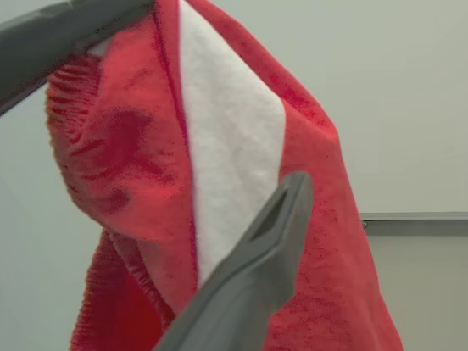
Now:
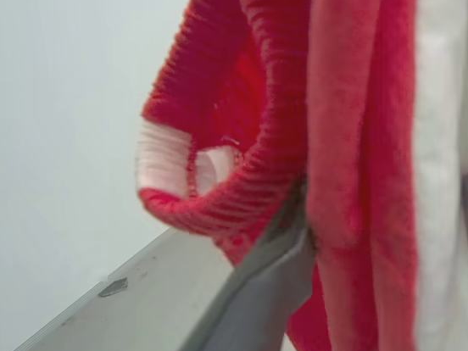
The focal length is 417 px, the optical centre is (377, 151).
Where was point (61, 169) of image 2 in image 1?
[4, 272]
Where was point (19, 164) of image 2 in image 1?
out of view
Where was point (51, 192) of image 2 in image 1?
out of view
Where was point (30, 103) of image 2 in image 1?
out of view
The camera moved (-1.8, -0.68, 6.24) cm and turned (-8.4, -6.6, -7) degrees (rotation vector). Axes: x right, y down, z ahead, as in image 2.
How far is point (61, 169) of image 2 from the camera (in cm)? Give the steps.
Match in image 1: (4, 272)
Lens distortion: too large to triangulate
Estimated depth ≈ 66.2 cm
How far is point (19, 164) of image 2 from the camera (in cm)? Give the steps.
Match in image 1: out of view, so can't triangulate
Estimated depth ≈ 61.3 cm
